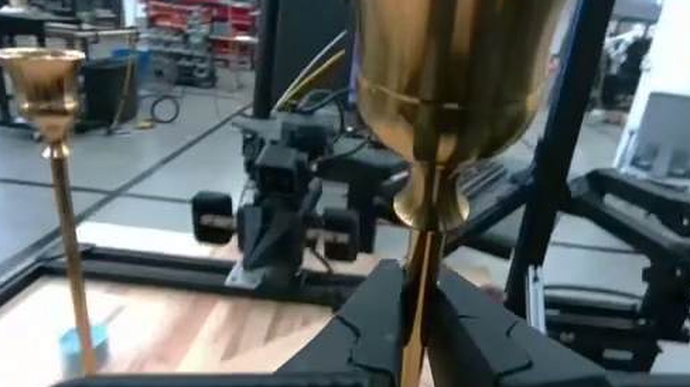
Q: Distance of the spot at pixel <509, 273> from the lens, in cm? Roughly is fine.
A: 67
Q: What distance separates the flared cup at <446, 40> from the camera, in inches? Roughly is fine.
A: 3
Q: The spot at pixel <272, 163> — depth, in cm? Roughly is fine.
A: 49
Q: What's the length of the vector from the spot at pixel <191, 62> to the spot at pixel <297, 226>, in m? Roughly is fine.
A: 5.04
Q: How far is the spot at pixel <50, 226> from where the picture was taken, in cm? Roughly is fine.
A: 250
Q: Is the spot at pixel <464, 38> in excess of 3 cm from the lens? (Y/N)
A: Y
